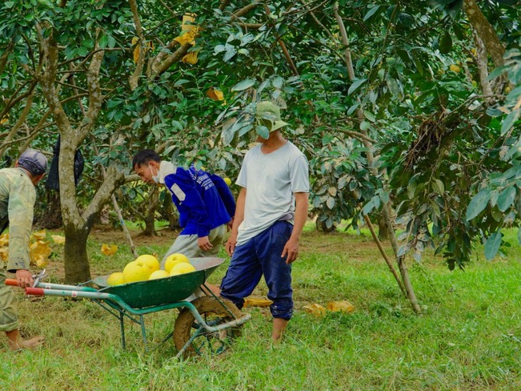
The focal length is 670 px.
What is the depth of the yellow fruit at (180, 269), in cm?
426.2
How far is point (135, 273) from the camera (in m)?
4.38
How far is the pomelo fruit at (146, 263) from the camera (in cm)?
445.7
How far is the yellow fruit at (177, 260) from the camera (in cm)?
453.5
